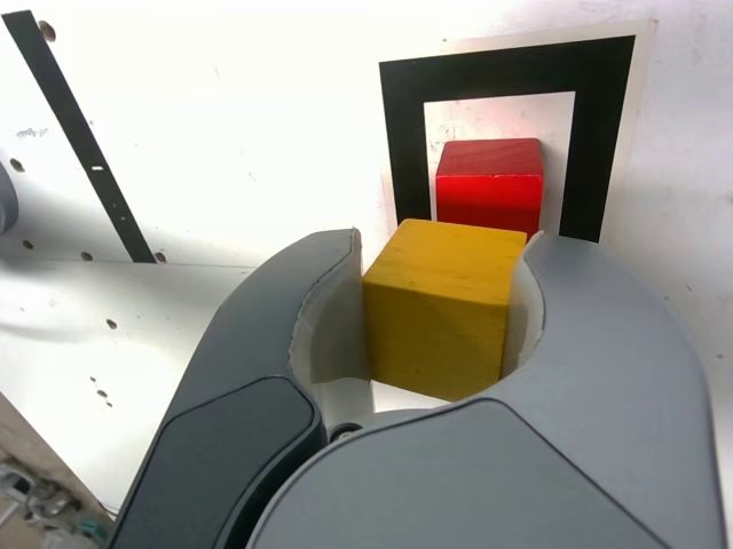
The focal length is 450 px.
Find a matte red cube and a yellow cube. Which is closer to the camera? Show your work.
Matte red cube: pixel (487, 177), depth ~ 16.9 cm
Yellow cube: pixel (439, 280), depth ~ 11.8 cm
Comparison: 11.8 < 16.9
Closer: yellow cube
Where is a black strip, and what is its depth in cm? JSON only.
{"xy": [21, 25], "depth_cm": 22.4}
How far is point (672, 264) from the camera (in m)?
0.210
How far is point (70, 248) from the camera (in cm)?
31.5
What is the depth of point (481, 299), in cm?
11.1
